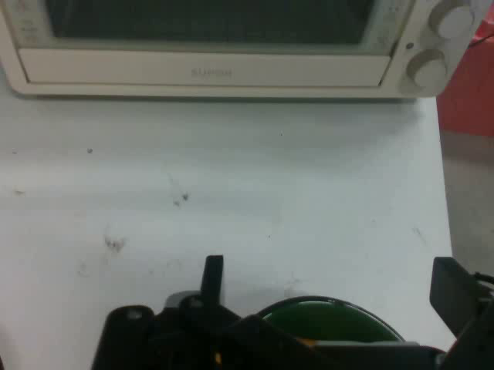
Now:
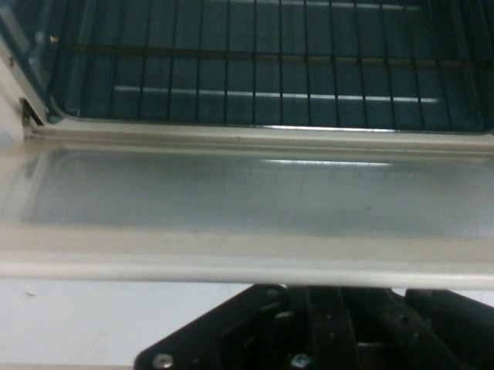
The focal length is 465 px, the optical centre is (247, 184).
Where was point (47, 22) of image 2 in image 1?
out of view
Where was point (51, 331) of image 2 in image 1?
[34, 211]
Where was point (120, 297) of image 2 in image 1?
[90, 188]
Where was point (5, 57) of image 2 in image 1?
out of view
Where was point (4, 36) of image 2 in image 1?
out of view
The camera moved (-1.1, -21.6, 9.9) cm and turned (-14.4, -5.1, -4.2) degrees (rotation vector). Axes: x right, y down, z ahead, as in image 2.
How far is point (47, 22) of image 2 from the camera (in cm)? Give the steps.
In image 1: out of view, so can't triangulate
Estimated depth ≈ 35.9 cm
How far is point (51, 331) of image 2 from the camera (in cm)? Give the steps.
In image 1: (34, 211)
Lens distortion: small
Without the rotation = (34, 211) rotated by (14.4, 5.1, 4.2) degrees = (81, 80)
Disparity in y = 80 − 331 = -251 px
Pixels from centre = 80 − 184 = -104 px
Depth = (focal length × move down − pixels from centre × move ahead) / disparity = (465 × (-21.6) − (-104) × 9.9) / (-251) = (-10044 − (-1029.6)) / (-251) = -9014.4 / (-251) = 35.9 cm
